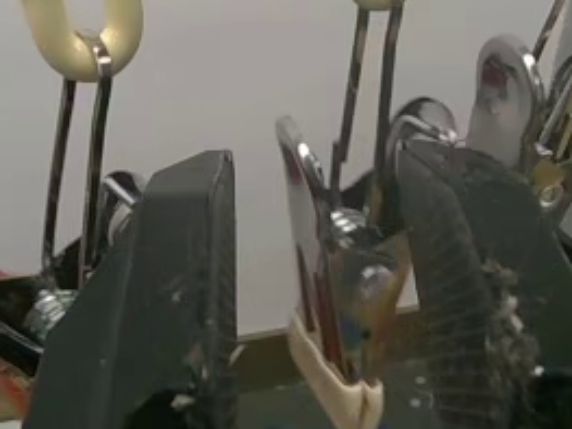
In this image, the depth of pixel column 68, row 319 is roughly 7.4 centimeters.
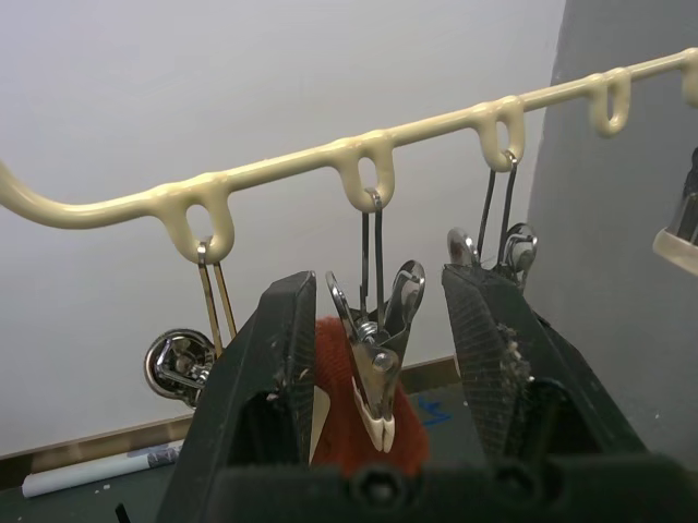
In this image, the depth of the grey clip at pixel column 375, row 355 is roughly 13.0 centimeters.
